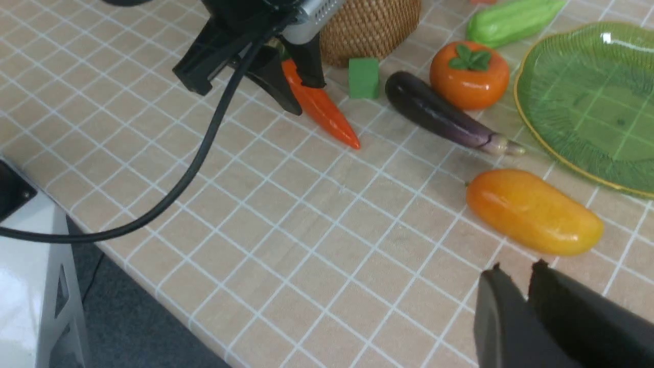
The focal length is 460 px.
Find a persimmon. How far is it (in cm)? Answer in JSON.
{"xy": [468, 70], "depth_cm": 51.1}
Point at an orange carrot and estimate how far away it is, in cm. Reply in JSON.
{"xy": [319, 106], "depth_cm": 53.7}
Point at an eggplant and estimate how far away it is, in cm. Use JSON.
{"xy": [421, 105], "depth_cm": 51.8}
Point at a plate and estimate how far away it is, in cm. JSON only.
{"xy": [584, 81], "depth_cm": 56.6}
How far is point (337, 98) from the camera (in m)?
0.574
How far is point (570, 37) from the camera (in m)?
0.561
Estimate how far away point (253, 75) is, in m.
0.339
